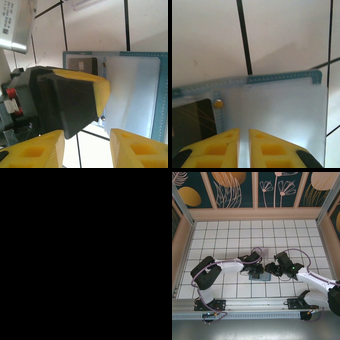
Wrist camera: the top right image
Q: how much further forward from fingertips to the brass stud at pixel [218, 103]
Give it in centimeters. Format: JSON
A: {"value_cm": 0.7}
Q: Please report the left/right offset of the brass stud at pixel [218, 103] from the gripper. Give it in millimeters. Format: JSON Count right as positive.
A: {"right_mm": -17}
